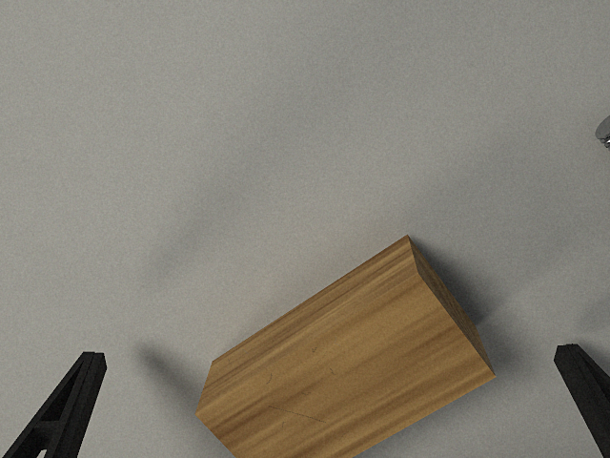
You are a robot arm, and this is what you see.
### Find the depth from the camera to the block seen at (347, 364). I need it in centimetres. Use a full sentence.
The block seen at (347, 364) is at a depth of 13.8 centimetres.

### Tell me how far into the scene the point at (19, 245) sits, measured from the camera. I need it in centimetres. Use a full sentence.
Looking through the camera, the point at (19, 245) is about 15.5 centimetres away.

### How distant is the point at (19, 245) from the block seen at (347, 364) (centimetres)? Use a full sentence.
The actual distance between the block seen at (347, 364) and the point at (19, 245) is close to 8.5 centimetres.

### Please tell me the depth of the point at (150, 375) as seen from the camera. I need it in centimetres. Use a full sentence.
In camera coordinates, the point at (150, 375) has a depth of 16.7 centimetres.

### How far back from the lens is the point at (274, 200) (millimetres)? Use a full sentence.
The point at (274, 200) lies at roughly 148 millimetres from the camera.

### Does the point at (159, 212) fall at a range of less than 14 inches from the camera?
yes

